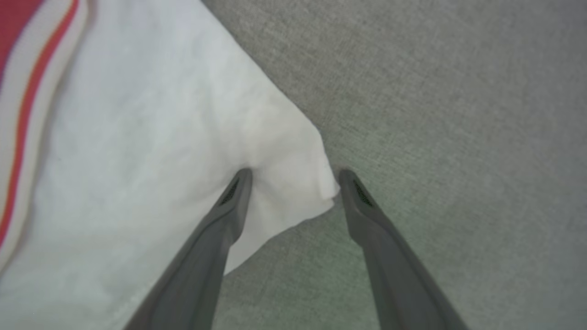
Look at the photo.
I want to know how far the point at (447, 232) is from the point at (421, 200). In inches, please.
0.9 in.

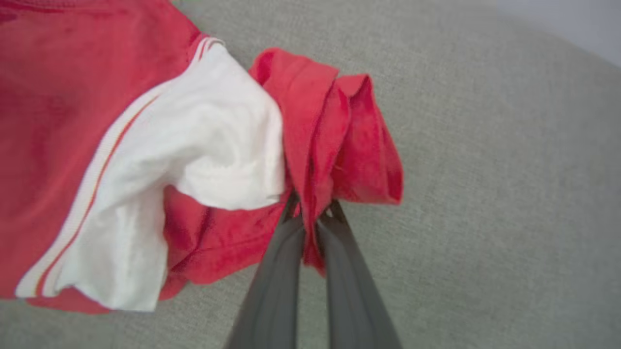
I want to know how far the point at (499, 110) is from the point at (130, 189).
Options: 9.5 in | 5.1 in
9.5 in

